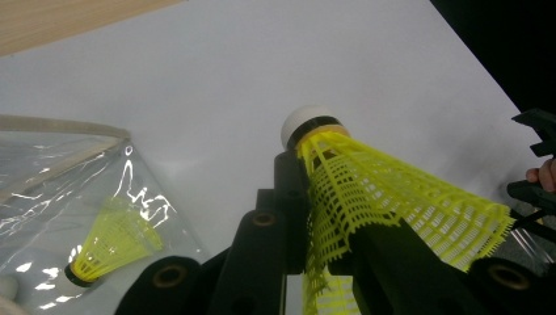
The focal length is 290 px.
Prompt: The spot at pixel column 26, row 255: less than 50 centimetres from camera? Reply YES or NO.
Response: YES

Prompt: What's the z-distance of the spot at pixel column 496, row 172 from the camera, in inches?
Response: 17.4 inches

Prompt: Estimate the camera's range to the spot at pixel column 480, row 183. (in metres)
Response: 0.428 metres

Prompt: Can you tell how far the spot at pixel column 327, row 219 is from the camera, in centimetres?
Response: 8.1 centimetres

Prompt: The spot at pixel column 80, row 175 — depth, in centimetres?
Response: 27.7 centimetres

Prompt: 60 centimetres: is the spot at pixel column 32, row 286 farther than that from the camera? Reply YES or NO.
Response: NO

